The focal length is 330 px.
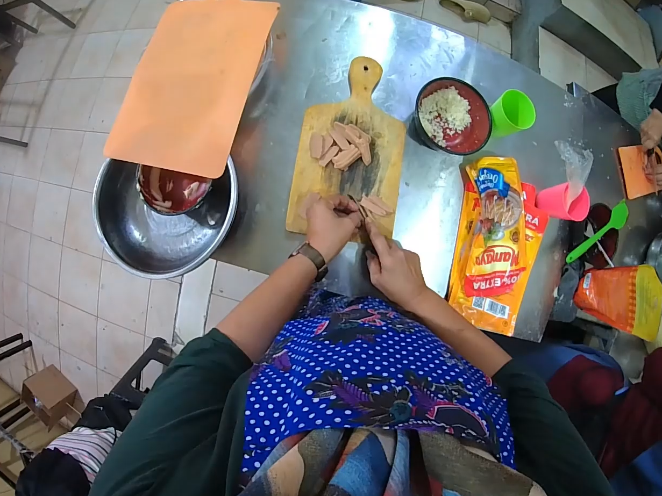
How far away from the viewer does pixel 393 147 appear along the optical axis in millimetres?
565

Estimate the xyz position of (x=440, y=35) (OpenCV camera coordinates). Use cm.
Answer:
(23.6, -45.6, 57.1)

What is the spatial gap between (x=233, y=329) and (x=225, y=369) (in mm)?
57

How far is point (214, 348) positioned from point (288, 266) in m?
0.152

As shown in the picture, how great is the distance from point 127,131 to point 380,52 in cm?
50.2

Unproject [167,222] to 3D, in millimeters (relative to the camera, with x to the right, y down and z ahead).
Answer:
(-302, -49, 558)

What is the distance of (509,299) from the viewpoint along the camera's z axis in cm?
58.8

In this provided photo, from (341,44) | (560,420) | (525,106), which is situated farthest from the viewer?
(341,44)

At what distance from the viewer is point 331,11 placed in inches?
21.95

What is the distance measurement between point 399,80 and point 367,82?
7.3 centimetres

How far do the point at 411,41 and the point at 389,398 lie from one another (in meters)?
0.654

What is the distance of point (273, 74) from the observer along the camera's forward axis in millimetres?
579

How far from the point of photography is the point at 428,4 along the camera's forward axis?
1274 mm

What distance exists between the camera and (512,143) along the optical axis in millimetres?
581

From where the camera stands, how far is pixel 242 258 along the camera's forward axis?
58.9 cm

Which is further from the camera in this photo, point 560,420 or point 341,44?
point 341,44

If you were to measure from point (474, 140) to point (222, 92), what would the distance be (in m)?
0.453

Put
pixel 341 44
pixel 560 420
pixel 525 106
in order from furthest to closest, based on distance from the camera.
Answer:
pixel 341 44 > pixel 525 106 > pixel 560 420

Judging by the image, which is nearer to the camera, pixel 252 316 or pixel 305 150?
pixel 252 316

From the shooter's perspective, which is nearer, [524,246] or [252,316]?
[252,316]

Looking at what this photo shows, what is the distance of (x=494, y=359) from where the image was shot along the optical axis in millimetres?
385

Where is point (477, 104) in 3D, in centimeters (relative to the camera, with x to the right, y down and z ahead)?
(27.1, -26.7, 52.5)

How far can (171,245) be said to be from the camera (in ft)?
1.817
